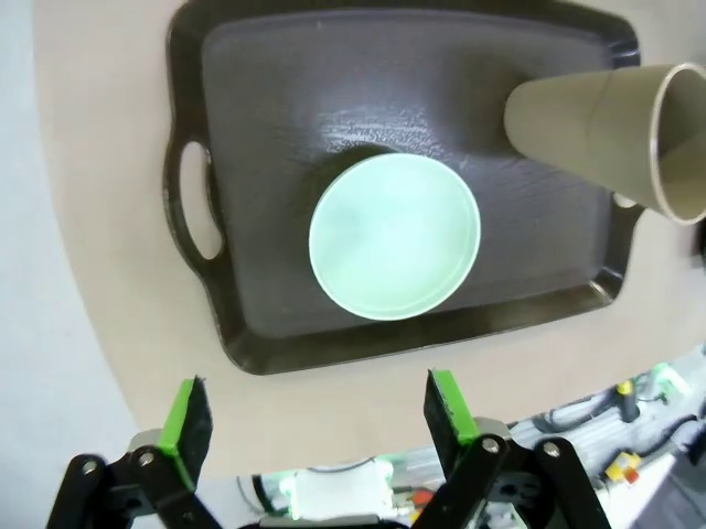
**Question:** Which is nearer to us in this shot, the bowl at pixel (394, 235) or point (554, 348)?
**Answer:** the bowl at pixel (394, 235)

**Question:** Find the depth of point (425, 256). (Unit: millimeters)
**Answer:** about 279 millimeters

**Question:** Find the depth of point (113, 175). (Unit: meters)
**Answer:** about 0.26 meters

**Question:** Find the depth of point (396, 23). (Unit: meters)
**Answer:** about 0.25 meters

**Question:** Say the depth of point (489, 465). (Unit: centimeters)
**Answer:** about 9 centimeters

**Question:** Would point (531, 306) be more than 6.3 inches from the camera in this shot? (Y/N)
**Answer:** Y

